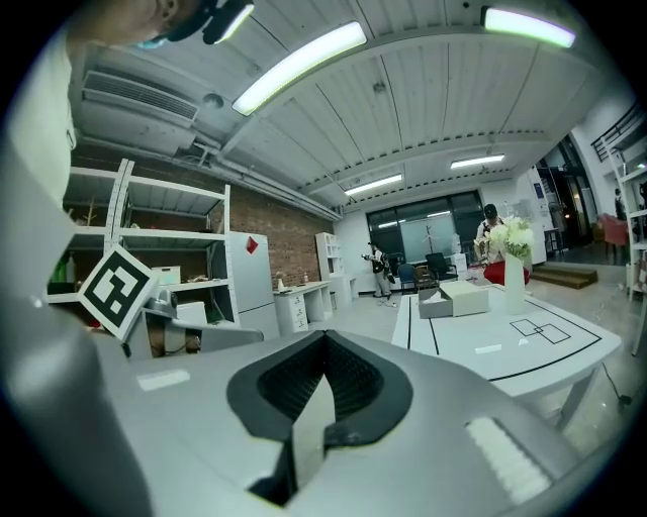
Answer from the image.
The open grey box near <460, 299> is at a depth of 1.4 feet.
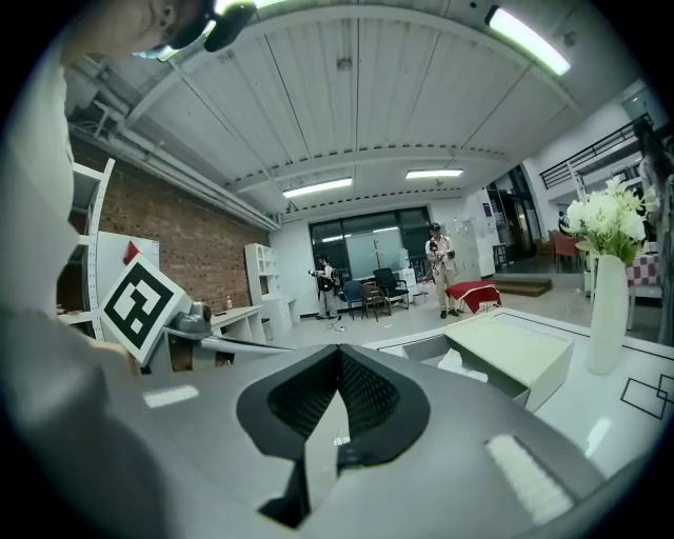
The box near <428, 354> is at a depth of 1.1 feet.
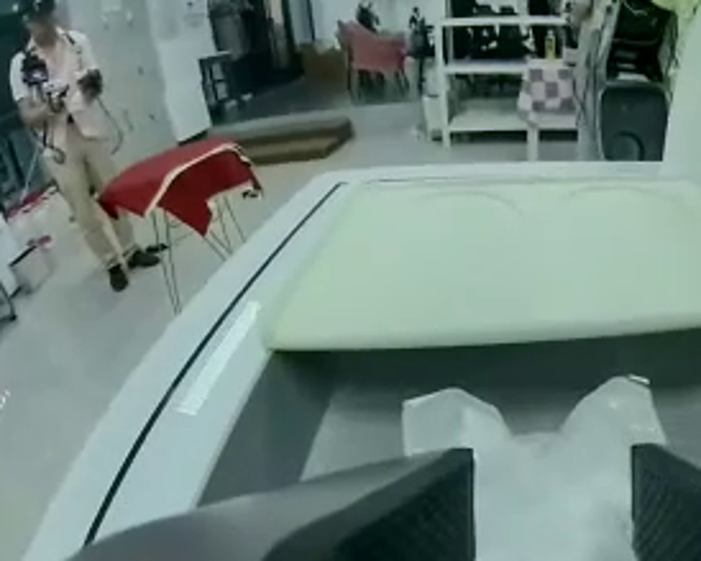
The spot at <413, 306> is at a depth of 0.5 feet.
